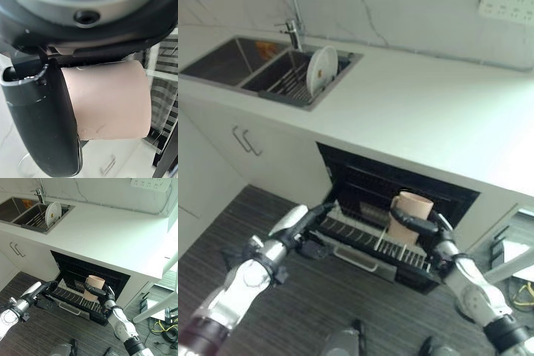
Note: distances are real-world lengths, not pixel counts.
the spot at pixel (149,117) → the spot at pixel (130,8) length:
8 centimeters.
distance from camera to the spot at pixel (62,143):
6 centimeters.
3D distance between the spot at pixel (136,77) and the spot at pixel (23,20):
8 centimeters.
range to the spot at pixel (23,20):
4 centimeters.
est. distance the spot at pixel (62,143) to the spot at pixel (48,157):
1 centimeter.
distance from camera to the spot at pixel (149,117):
10 centimeters.
